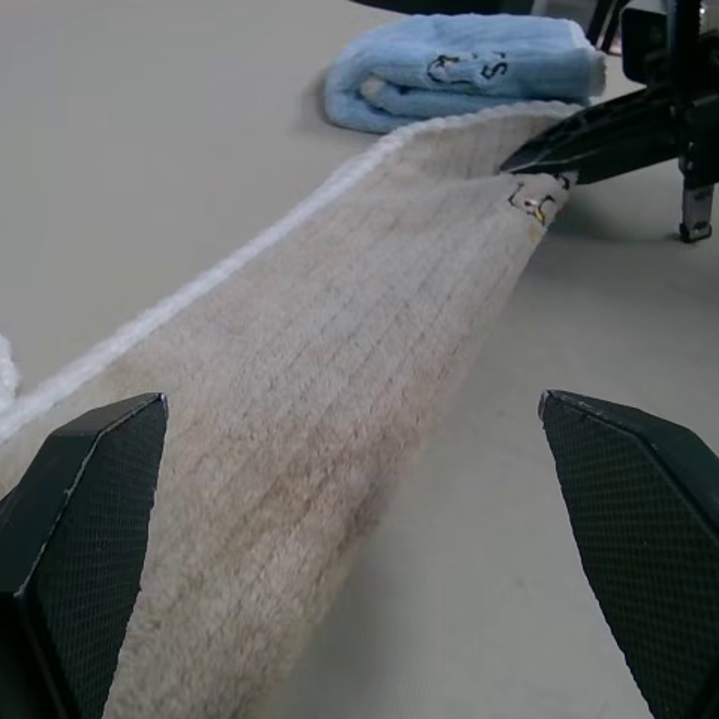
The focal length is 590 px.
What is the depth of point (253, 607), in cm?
11.8
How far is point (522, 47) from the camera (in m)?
0.33
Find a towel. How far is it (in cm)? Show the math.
Position in the image: (415, 68)
Opposite edges: (325, 85), (592, 47)
Apparent size = √((592 − 325)² + (85 − 47)²) = 270 px
Actual size ≈ 14.5 cm
Depth = focal length × actual size / apparent size = 590 × 14.5 / 270 = 31.7 cm
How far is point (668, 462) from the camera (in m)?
0.07
